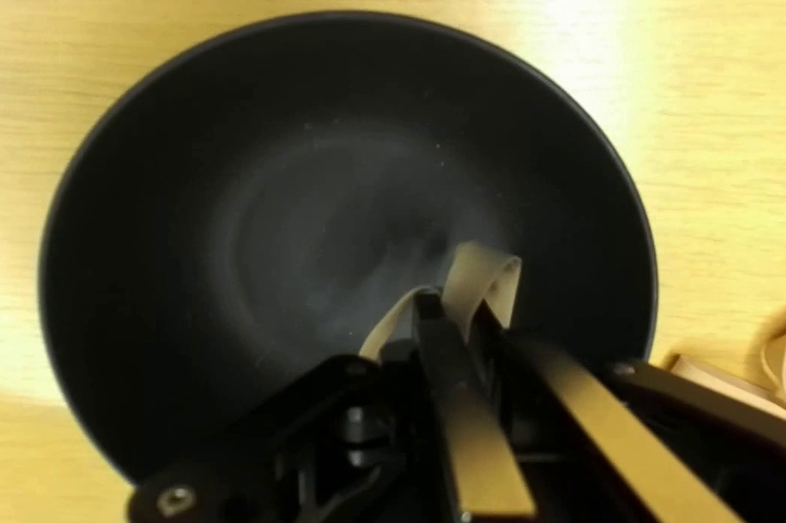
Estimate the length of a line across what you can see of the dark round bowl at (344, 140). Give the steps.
True span ≈ 15.3 cm
Edges: (40, 290), (614, 150)
Apparent span = √((614 - 40)² + (290 - 150)²) = 591 px
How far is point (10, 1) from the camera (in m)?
0.188
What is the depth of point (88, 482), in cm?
25.8
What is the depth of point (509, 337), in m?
0.136
